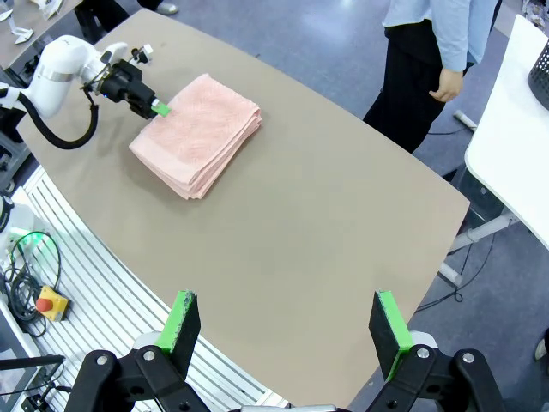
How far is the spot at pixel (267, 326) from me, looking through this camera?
Around 56.9 centimeters.
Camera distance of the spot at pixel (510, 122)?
Around 74.1 centimeters.
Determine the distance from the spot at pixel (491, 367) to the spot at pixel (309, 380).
Around 152.8 centimeters.
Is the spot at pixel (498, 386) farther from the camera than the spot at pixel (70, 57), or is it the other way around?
The spot at pixel (498, 386).
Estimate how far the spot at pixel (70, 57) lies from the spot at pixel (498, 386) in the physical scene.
Around 234.4 centimeters.
